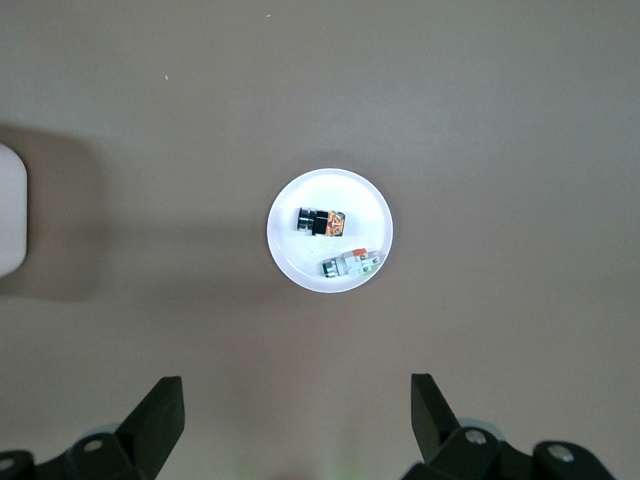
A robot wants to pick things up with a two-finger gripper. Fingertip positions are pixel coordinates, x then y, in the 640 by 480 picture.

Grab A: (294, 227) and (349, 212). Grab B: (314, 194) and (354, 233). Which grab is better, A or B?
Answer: A

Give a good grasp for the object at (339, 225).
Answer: [[318, 240], [323, 202]]

